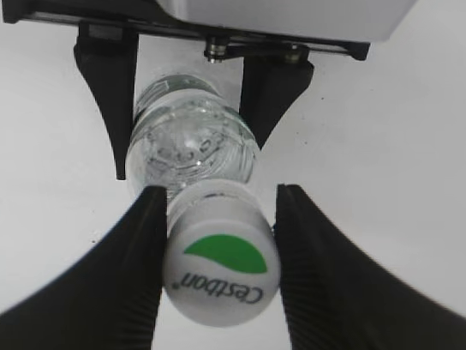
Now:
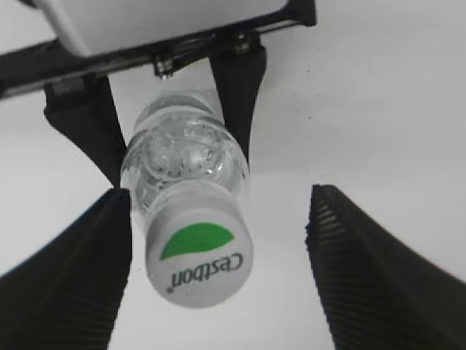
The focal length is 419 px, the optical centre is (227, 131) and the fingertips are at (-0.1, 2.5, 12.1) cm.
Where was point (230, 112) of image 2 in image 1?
[253, 116]
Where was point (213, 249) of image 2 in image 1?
[239, 271]
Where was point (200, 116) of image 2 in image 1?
[227, 110]
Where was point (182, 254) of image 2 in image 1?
[207, 259]
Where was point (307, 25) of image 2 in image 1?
[354, 58]
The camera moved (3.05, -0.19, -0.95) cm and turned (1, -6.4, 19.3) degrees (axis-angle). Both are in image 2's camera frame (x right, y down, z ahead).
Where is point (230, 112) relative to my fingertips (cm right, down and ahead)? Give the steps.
Same point in image 1: (253, 116)
Lens distortion: small
Corrected for the turn = (253, 116) rotated by (-1, 6.4, -19.3) degrees = (294, 107)
Parallax in x = 294 - 230 = 64 px
Pixels from centre = 294 - 227 = 67 px
Depth = (focal length * move right - pixels from centre * move ahead) / parallax = (419 * 3.05 - 67 * (-0.95)) / 64 = (1277.95 - (-63.65)) / 64 = 1341.6 / 64 = 21.0 cm
Right of the camera = (x - centre x) * depth / focal length = (230 - 227) * 21.0 / 419 = 0.2 cm
Down from the camera = (y - centre y) * depth / focal length = (112 - 131) * 21.0 / 419 = -1.0 cm
Offset = (right, down, depth) - fingertips = (0.2, -1.0, 21.0) - (-0.1, 2.5, 12.1) = (0.3, -3.5, 8.9) cm
Between the fingers? no
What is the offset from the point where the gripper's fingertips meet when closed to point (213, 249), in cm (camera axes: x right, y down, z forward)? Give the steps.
Same point in image 1: (239, 271)
Lens distortion: small
Corrected for the turn = (239, 271) rotated by (-1, 6.4, -19.3) degrees = (334, 261)
Parallax in x = 334 - 213 = 121 px
Pixels from centre = 334 - 227 = 107 px
Depth = (focal length * move right - pixels from centre * move ahead) / parallax = (419 * 3.05 - 107 * (-0.95)) / 121 = (1277.95 - (-101.65)) / 121 = 1379.6 / 121 = 11.4 cm
Right of the camera = (x - centre x) * depth / focal length = (213 - 227) * 11.4 / 419 = -0.4 cm
Down from the camera = (y - centre y) * depth / focal length = (249 - 131) * 11.4 / 419 = 3.2 cm
Offset = (right, down, depth) - fingertips = (-0.4, 3.2, 11.4) - (-0.1, 2.5, 12.1) = (-0.3, 0.7, -0.7) cm
Between the fingers? yes
